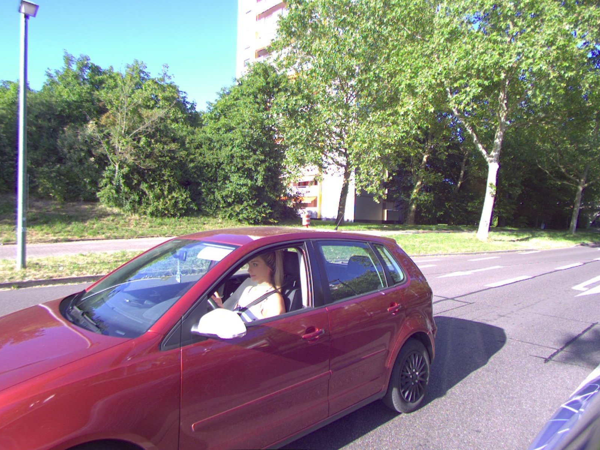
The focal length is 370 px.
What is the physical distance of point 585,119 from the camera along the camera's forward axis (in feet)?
78.6

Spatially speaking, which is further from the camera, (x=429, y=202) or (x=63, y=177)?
(x=429, y=202)

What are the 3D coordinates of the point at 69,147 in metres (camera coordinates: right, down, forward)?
(-12.07, -3.90, 18.62)

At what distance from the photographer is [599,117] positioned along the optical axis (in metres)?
25.0

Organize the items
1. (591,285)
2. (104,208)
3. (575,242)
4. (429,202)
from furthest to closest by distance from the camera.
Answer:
(429,202)
(575,242)
(104,208)
(591,285)

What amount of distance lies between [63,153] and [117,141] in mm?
2846

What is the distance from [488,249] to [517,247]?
2859 mm

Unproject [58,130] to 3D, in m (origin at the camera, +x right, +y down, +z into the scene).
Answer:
(-13.75, -5.17, 20.24)

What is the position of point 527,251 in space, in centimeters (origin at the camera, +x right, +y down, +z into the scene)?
(1156, 130, 1991)

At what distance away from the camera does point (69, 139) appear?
60.9 feet

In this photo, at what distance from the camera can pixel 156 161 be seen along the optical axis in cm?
2045

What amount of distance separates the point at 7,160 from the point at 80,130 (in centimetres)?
376

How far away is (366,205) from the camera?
1867 inches

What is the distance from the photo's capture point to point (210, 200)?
21582 millimetres

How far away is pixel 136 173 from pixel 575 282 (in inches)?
737

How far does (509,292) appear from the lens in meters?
8.60

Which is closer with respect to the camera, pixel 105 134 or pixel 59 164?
pixel 59 164

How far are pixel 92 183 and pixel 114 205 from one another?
1690 millimetres

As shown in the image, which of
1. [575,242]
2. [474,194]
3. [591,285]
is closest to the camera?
[591,285]

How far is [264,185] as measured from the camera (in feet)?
77.7

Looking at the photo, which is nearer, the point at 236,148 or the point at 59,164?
the point at 59,164

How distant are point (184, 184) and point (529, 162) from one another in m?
39.3

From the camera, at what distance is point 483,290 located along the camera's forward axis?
8804 millimetres
